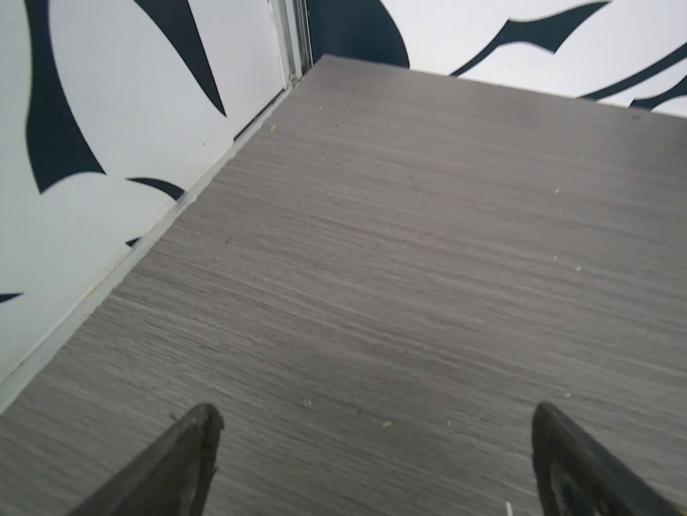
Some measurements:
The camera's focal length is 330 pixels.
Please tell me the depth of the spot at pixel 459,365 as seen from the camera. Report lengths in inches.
Roughly 7.0 inches.
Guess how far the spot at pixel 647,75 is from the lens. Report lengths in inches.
Roughly 12.5 inches.
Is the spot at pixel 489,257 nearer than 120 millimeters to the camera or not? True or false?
False.
